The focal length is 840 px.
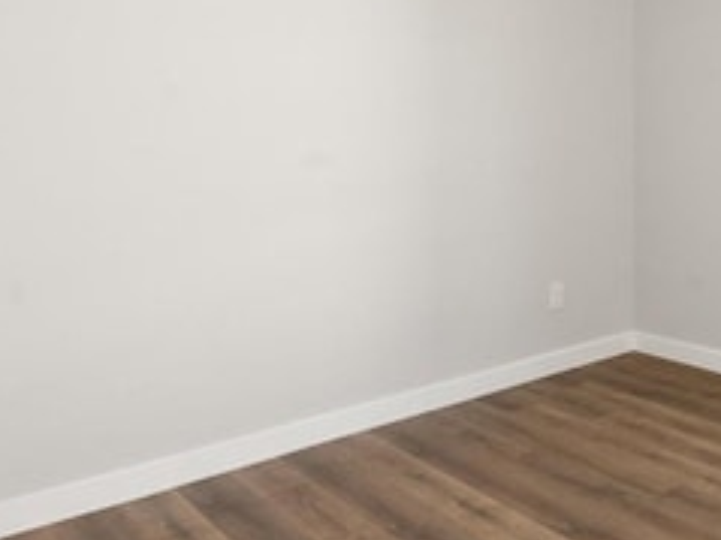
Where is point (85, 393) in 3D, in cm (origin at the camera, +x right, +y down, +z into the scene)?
(-83, 36, 310)

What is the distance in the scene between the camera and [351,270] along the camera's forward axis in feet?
11.7

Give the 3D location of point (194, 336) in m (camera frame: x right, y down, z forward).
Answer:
(-0.54, 0.20, 3.27)

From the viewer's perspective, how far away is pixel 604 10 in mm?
4108

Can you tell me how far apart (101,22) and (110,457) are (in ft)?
4.67

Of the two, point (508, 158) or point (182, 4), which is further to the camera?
point (508, 158)

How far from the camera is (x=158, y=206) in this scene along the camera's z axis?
3129mm

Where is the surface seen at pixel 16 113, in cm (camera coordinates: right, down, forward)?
(-101, -51, 285)

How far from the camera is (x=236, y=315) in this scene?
3.34 metres

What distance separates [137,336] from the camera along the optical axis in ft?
10.4

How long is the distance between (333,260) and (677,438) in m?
1.53

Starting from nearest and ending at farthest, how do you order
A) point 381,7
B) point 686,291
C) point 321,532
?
point 321,532 → point 381,7 → point 686,291

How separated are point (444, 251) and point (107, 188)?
1.42 metres

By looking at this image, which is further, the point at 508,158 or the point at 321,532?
the point at 508,158

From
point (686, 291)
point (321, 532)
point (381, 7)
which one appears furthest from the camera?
point (686, 291)

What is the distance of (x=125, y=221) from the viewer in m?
3.08

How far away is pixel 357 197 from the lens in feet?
11.6

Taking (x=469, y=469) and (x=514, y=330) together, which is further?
(x=514, y=330)

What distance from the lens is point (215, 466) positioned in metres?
3.35

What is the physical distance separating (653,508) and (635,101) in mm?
2335

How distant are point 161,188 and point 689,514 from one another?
206cm

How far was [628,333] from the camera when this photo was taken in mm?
4463

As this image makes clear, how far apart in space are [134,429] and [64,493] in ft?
0.84
